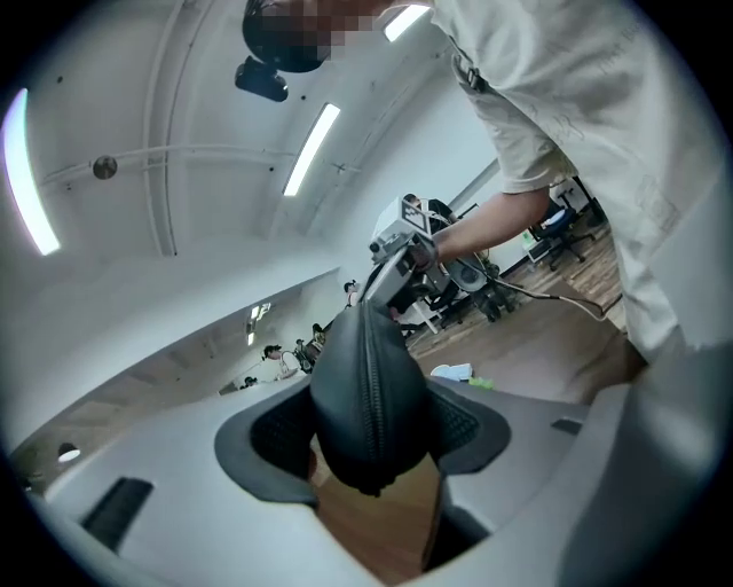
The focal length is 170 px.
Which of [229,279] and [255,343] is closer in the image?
[229,279]

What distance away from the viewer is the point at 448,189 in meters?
2.225

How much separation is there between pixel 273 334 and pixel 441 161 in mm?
6035

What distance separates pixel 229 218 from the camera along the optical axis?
215.8 cm

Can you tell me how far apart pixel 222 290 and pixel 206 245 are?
2.791 ft

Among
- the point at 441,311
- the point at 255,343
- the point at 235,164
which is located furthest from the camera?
the point at 255,343

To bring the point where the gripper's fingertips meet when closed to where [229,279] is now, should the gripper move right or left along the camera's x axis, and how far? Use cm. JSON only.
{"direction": "left", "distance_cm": 193.7}

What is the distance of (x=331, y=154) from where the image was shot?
221.5 cm

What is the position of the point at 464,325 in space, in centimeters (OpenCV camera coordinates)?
(147.7, 47.0, 233.1)

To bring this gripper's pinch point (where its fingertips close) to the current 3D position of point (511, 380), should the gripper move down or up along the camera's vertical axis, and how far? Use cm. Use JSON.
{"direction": "down", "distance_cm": 15.3}

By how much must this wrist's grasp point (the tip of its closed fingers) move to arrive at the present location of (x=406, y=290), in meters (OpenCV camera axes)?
(0.060, -0.058, 0.170)

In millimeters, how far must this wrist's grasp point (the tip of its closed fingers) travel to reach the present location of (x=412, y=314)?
3463

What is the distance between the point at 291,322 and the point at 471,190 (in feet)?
18.320

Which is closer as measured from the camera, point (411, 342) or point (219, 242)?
point (219, 242)

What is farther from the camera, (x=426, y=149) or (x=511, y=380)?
(x=426, y=149)

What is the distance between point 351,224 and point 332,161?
1.204m

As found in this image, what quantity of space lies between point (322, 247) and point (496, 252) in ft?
10.881

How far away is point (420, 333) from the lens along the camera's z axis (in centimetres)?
329.1

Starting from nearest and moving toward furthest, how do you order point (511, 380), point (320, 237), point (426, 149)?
point (511, 380)
point (426, 149)
point (320, 237)

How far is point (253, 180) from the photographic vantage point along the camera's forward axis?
193.1cm

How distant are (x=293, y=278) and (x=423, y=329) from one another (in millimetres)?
2625

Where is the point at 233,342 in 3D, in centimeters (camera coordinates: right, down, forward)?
(-415.7, 155.4, 461.9)

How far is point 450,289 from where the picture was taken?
102.35 inches

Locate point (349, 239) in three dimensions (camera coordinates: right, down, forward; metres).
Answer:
(-0.293, -1.097, 3.405)

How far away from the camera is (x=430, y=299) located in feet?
9.407

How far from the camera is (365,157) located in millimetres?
2552

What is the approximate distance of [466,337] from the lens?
630mm
